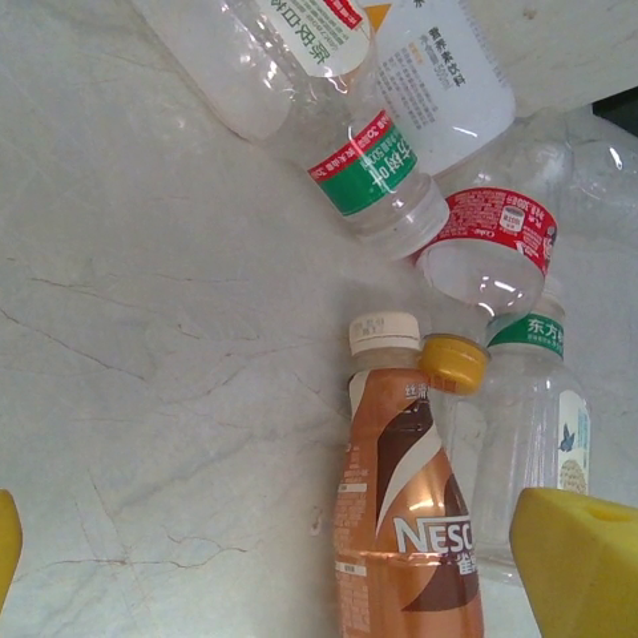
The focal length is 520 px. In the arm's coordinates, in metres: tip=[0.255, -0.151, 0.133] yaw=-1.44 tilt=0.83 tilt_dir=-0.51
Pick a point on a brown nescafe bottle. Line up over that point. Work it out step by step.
Brown nescafe bottle: at (402, 532)
Going straight down, the gripper lands at: (88, 465)
Offset right in the picture ≈ 0.106 m
Offset up in the picture ≈ -0.027 m
Picture right, in the arm's axes = (cos(yaw), sin(yaw)) = (cos(-1.44), sin(-1.44)) = (0.130, -0.991)
Picture up, in the arm's axes = (-sin(yaw), cos(yaw)) = (0.991, 0.130)
Move = offset right × picture right + offset up × picture up = 0.106 × (0.130, -0.991) + (-0.027) × (0.991, 0.130) = (-0.013, -0.109) m
Target = tip + move = (0.255, -0.151) + (-0.013, -0.109) = (0.242, -0.260) m
Length of the move = √((-0.013)² + (-0.109)²) = 0.110 m
Already lined up (within 0.02 m)? 0.110 ≥ 0.02, so no
